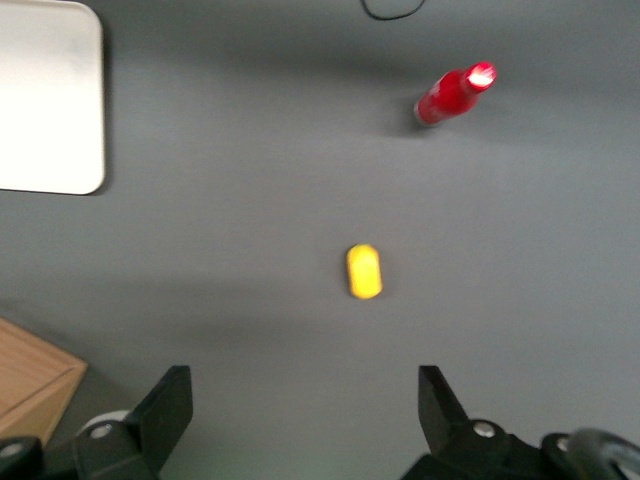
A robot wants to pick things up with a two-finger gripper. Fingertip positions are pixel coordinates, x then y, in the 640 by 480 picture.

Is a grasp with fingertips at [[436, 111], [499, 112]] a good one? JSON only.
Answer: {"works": false, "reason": "misses"}

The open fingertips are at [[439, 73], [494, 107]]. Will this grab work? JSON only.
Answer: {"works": true}

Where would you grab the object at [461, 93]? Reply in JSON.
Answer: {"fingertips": [[454, 66], [478, 108]]}

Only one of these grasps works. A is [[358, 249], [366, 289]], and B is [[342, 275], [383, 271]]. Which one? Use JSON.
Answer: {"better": "B", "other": "too_narrow"}

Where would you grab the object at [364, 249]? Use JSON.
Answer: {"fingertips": [[341, 272], [383, 266]]}

